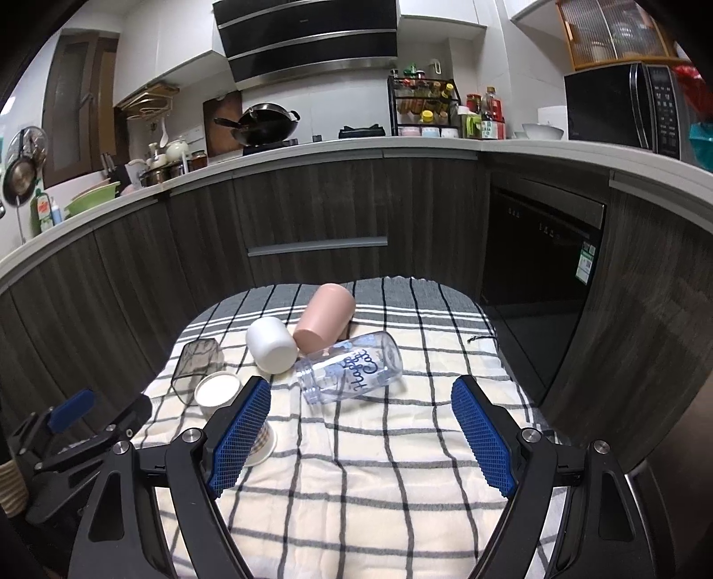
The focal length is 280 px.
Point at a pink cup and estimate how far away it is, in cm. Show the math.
Pixel: (328, 314)
Opposite edges: (305, 309), (343, 331)
Span in pixels = sqrt((343 - 305)^2 + (331 - 309)^2) = 44 px
Real span ≈ 6.7 cm
Depth = focal length * real span / span in pixels = 280 * 6.7 / 44 = 42.6 cm
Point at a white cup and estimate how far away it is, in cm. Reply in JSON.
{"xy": [271, 344], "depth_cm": 35.3}
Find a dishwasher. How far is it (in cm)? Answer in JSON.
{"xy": [543, 246], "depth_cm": 60.4}
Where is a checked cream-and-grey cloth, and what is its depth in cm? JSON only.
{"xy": [370, 485], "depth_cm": 22.9}
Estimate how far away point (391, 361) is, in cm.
31.6
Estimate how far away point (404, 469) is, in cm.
24.2
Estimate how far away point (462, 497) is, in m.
0.206
